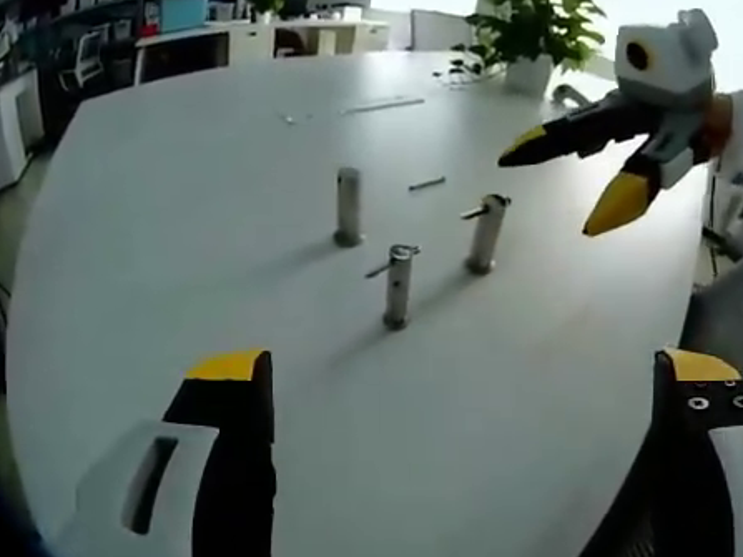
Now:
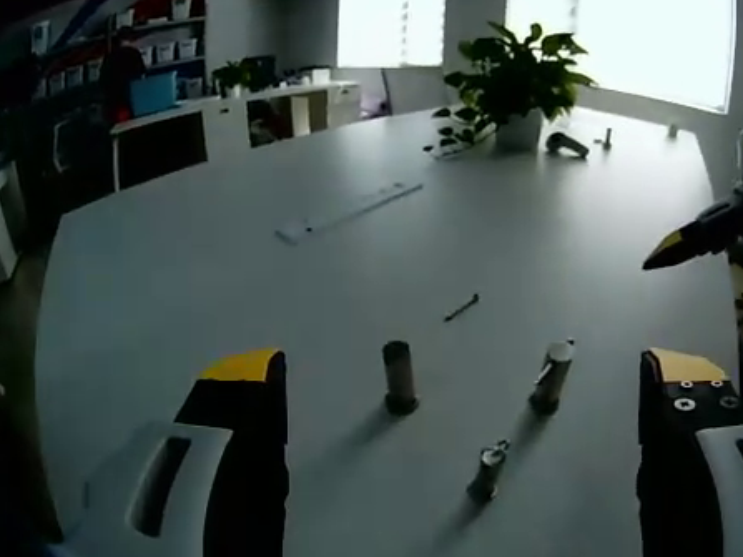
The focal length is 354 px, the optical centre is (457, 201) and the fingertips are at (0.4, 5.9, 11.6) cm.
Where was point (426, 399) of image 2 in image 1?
[369, 239]
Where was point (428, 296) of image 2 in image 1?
[399, 173]
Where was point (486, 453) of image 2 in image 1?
[396, 248]
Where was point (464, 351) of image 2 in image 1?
[418, 214]
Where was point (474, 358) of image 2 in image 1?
[424, 219]
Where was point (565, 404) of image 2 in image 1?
[498, 271]
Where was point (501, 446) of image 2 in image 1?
[412, 245]
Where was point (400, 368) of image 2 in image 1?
[346, 186]
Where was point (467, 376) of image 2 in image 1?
[414, 230]
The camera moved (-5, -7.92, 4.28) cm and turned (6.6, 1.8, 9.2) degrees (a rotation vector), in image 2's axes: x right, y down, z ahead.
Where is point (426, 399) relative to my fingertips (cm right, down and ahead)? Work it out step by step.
Same point in image 1: (369, 239)
Lens distortion: too large to triangulate
Estimated depth: about 25.1 cm
Right of the camera: about -2.5 cm
Down from the camera: about 15.9 cm
From the fingertips = (right, down, depth) - fingertips = (-2.5, 15.9, 25.1) - (0.4, 5.9, 11.6) = (-2.9, 10.0, 13.5) cm
Between the fingers? no
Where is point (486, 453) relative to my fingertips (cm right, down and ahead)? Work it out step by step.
Same point in image 1: (396, 248)
Lens distortion: too large to triangulate
Estimated depth: about 15.4 cm
Right of the camera: about 1.5 cm
Down from the camera: about 13.5 cm
From the fingertips = (right, down, depth) - fingertips = (1.5, 13.5, 15.4) - (0.4, 5.9, 11.6) = (1.1, 7.6, 3.8) cm
Between the fingers? no
